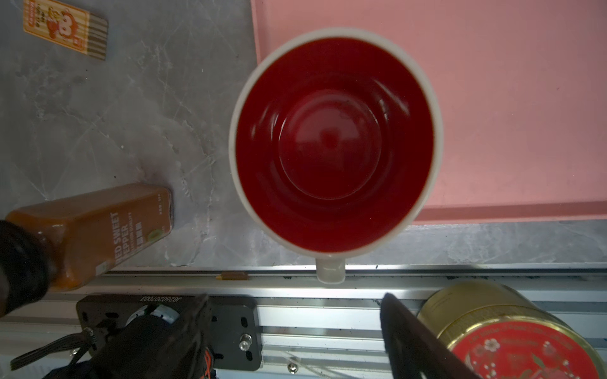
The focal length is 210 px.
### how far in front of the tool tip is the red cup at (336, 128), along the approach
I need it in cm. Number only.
9.2

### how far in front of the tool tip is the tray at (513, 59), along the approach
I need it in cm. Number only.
9.3

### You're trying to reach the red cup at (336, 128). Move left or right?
right

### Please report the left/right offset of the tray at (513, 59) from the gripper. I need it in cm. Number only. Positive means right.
+14.2

